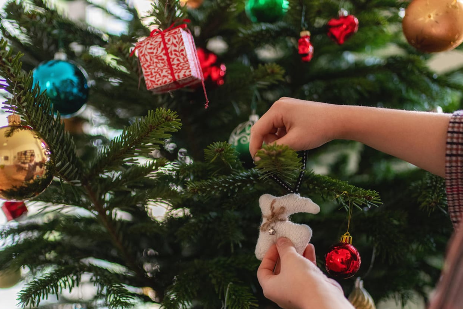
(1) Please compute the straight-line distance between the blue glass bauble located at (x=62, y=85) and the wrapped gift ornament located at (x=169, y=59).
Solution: roughly 6 inches
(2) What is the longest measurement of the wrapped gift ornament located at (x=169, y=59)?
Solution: roughly 4 inches
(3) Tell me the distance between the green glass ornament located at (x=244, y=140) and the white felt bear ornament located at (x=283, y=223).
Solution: roughly 5 inches
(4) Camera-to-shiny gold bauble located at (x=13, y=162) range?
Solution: roughly 23 inches
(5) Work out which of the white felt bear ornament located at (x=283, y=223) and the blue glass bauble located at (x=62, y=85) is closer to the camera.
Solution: the white felt bear ornament
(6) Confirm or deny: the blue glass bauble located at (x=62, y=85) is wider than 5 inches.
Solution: no
